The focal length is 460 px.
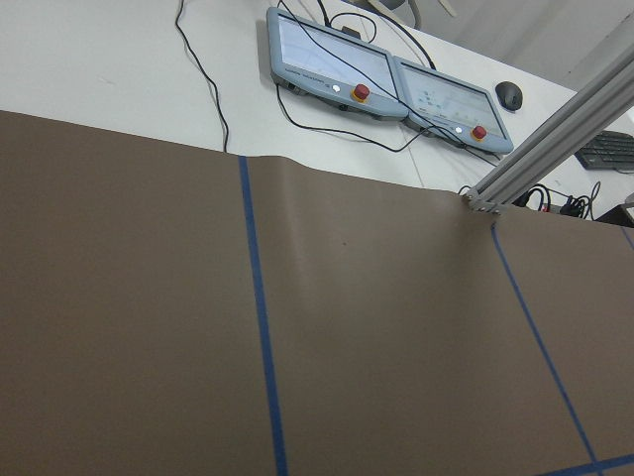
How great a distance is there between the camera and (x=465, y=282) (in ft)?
2.044

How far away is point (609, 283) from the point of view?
0.788 m

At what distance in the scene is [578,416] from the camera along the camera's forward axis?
22.82 inches

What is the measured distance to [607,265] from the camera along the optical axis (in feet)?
2.690

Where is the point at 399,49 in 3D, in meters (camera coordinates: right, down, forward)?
(0.204, -0.476, 1.144)

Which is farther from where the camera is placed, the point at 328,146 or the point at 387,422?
the point at 328,146

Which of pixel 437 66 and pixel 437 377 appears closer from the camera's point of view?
pixel 437 377

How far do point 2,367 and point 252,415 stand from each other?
0.646 ft

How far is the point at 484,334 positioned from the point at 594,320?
0.247 metres

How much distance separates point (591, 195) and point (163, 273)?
3.752 ft

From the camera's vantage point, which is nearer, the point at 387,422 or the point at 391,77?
the point at 387,422

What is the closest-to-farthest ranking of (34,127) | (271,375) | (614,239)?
(271,375), (34,127), (614,239)

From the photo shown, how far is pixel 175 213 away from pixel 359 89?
1.715 ft

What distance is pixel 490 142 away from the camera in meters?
1.035

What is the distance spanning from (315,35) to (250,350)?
73.4cm

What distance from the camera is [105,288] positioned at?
0.407m

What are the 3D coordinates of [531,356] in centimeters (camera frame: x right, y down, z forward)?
(28.0, 15.1, 60.2)

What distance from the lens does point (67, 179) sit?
0.447 meters

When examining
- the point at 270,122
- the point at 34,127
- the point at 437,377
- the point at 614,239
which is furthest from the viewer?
the point at 614,239

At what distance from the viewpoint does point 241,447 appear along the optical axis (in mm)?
385

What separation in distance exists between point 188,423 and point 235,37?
72.7 centimetres

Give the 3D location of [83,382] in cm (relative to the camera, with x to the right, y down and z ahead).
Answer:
(-18.3, 11.1, 36.0)

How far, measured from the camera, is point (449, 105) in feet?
3.426
